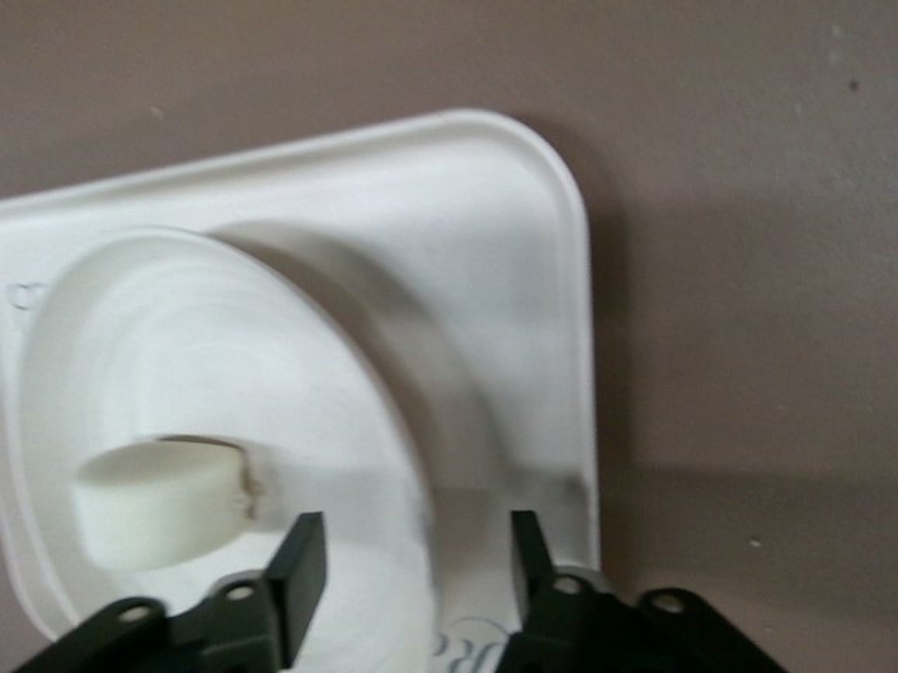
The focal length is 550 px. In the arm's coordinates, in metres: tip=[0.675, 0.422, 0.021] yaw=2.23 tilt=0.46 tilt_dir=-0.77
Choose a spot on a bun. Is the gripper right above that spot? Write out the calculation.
Bun: at (163, 504)
Going straight down, the gripper lands at: (432, 520)
Offset right in the image ≈ -0.083 m
Offset up in the image ≈ 0.004 m
Image right, in the arm's axes = (cos(yaw), sin(yaw)) = (cos(2.23), sin(2.23)) = (-0.612, 0.790)
Image up, in the arm's axes = (-sin(yaw), cos(yaw)) = (-0.790, -0.612)
Move = offset right × image right + offset up × image up = -0.083 × (-0.612, 0.790) + 0.004 × (-0.790, -0.612) = (0.048, -0.068) m
Target = tip + move = (0.675, 0.422) + (0.048, -0.068) = (0.723, 0.354) m
Distance to move = √(0.048² + (-0.068)²) = 0.083 m
Lined up (within 0.02 m)? 0.083 ≥ 0.02, so no
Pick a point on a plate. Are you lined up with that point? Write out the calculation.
Plate: at (211, 337)
Going straight down, the gripper lands at: (432, 520)
Offset right in the image ≈ -0.090 m
Offset up in the image ≈ 0.054 m
Image right, in the arm's axes = (cos(yaw), sin(yaw)) = (cos(2.23), sin(2.23)) = (-0.612, 0.790)
Image up, in the arm's axes = (-sin(yaw), cos(yaw)) = (-0.790, -0.612)
Move = offset right × image right + offset up × image up = -0.090 × (-0.612, 0.790) + 0.054 × (-0.790, -0.612) = (0.012, -0.104) m
Target = tip + move = (0.675, 0.422) + (0.012, -0.104) = (0.687, 0.318) m
Distance to move = √(0.012² + (-0.104)²) = 0.105 m
Lined up (within 0.02 m)? 0.105 ≥ 0.02, so no
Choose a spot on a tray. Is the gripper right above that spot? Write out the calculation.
Tray: at (477, 253)
Going straight down, the gripper lands at: (432, 520)
Offset right in the image ≈ 0.013 m
Offset up in the image ≈ 0.084 m
Image right, in the arm's axes = (cos(yaw), sin(yaw)) = (cos(2.23), sin(2.23)) = (-0.612, 0.790)
Image up, in the arm's axes = (-sin(yaw), cos(yaw)) = (-0.790, -0.612)
Move = offset right × image right + offset up × image up = 0.013 × (-0.612, 0.790) + 0.084 × (-0.790, -0.612) = (-0.074, -0.041) m
Target = tip + move = (0.675, 0.422) + (-0.074, -0.041) = (0.601, 0.381) m
Distance to move = √((-0.074)² + (-0.041)²) = 0.085 m
Lined up (within 0.02 m)? 0.085 ≥ 0.02, so no
